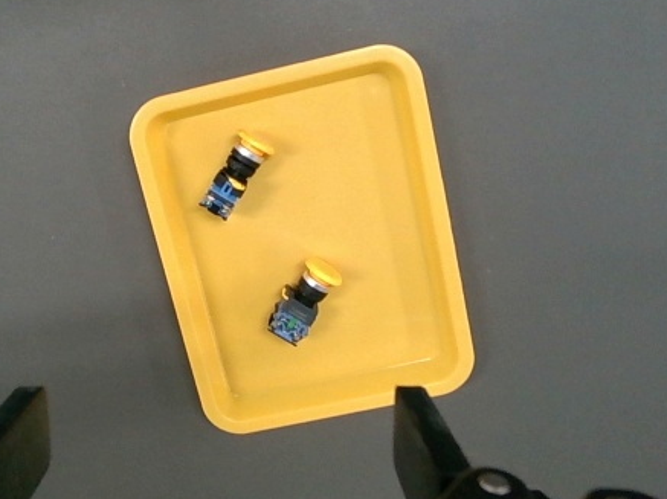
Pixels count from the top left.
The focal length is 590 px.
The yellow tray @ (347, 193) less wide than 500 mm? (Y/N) Y.
